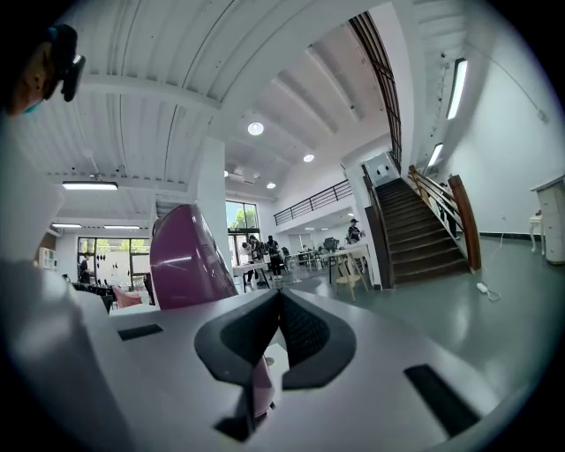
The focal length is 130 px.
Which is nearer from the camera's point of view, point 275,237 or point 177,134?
point 177,134

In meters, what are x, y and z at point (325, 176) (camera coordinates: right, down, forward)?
(2.270, -2.538, 6.659)

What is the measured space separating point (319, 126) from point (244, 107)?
593.5cm

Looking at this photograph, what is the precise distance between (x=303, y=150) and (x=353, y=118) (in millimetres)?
3081

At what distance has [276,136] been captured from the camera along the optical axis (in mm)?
5470

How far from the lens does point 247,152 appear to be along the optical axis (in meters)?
5.78

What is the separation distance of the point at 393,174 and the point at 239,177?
7803 millimetres

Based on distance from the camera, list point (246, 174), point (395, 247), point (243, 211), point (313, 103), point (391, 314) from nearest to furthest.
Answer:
point (391, 314), point (395, 247), point (313, 103), point (246, 174), point (243, 211)

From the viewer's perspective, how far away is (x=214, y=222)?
46.91 inches

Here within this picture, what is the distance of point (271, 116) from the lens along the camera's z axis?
4.57 m

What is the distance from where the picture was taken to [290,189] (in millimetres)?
7957

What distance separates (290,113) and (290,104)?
1.357ft

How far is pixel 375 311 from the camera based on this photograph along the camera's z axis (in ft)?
3.92

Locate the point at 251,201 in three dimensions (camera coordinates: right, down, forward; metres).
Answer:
(-1.975, -1.407, 8.228)

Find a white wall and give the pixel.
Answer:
[521,150]

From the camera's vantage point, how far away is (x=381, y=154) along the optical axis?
5639mm

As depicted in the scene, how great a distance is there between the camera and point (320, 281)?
319.9 centimetres

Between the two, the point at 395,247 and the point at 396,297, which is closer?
the point at 396,297
